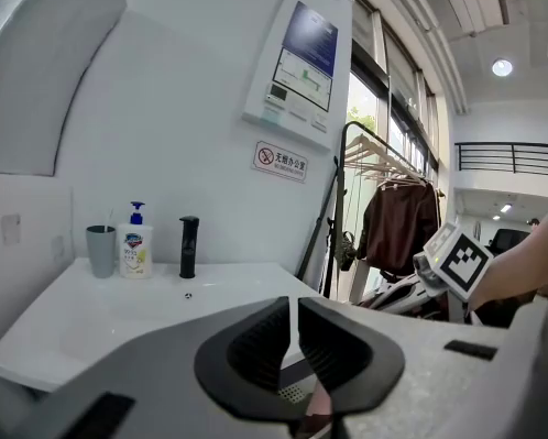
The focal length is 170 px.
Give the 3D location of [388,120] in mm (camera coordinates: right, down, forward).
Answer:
(1272, -1131, 1435)

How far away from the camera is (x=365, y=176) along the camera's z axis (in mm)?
1141

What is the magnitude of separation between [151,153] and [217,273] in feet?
1.454

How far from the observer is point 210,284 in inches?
18.25

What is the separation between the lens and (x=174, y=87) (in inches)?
17.33

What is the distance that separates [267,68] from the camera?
1.746 feet

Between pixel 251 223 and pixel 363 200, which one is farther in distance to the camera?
pixel 363 200

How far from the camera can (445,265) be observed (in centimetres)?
13.0

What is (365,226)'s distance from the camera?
128.7cm

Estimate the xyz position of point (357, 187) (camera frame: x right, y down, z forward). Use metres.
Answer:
(0.701, -0.273, 1.282)

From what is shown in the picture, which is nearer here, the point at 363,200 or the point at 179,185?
the point at 179,185

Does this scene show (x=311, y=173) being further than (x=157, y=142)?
Yes

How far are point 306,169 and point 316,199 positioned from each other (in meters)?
0.152

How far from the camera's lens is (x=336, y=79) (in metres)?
0.689

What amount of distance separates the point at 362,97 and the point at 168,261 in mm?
2204

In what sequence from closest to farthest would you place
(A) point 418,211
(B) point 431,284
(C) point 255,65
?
(B) point 431,284, (C) point 255,65, (A) point 418,211

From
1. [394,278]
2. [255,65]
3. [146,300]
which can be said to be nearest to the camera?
[146,300]

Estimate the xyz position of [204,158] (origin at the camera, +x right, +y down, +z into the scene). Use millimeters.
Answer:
(-243, -206, 537)

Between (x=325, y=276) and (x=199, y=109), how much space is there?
2.988 feet

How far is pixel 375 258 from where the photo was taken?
114.6cm

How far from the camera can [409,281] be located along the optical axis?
0.204 meters

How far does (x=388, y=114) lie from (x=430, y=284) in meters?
2.116

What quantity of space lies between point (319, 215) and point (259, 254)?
35.2 centimetres
